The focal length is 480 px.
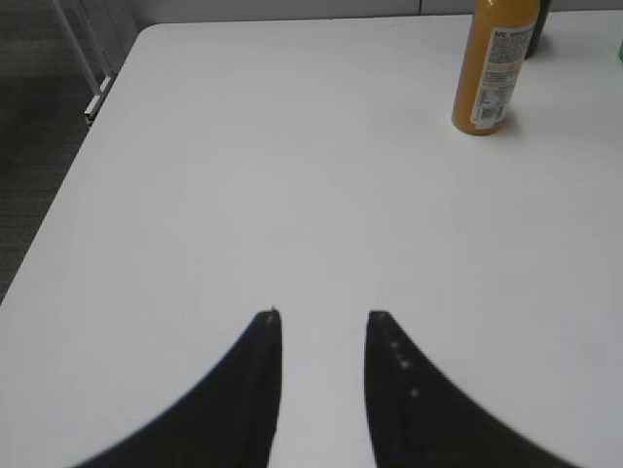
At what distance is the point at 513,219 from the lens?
0.434 m

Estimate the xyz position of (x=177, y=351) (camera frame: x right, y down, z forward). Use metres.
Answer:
(-0.108, 0.103, 0.380)

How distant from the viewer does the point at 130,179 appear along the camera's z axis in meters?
0.516

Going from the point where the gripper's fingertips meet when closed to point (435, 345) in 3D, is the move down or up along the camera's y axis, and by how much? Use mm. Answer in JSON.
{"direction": "down", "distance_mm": 62}

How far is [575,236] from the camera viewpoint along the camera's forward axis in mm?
416

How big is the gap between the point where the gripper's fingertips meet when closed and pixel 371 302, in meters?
0.279

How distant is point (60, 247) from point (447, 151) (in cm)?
39.6

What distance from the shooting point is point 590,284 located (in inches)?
15.19

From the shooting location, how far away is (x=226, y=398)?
3.11 inches

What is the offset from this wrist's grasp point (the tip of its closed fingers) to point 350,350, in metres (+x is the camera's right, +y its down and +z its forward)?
(0.026, 0.067, 0.247)

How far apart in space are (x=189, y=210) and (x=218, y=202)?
3.0 cm

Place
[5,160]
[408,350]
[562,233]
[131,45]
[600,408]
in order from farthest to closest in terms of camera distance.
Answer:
1. [5,160]
2. [131,45]
3. [562,233]
4. [600,408]
5. [408,350]

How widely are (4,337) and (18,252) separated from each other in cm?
110.3

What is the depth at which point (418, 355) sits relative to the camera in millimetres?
95

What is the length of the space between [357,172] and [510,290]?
18.7 cm

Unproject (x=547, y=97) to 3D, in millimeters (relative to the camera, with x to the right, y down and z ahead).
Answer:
(262, -139, 542)

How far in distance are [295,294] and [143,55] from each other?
46.8cm

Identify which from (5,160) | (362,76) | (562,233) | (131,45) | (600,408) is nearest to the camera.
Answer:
(600,408)

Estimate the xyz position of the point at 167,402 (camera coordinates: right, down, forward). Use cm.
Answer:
(-10.8, 13.3, 35.4)

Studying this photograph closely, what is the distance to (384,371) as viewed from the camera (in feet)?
0.307

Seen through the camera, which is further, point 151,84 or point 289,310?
point 151,84

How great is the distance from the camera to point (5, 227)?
140.9 cm

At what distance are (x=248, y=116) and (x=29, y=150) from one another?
54.66 inches

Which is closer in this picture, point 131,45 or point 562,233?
point 562,233

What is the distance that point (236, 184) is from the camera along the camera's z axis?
0.497 meters

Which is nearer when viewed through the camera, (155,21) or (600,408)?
(600,408)

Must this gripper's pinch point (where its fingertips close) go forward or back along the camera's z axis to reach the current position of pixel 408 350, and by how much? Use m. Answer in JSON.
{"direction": "back", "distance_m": 0.024}
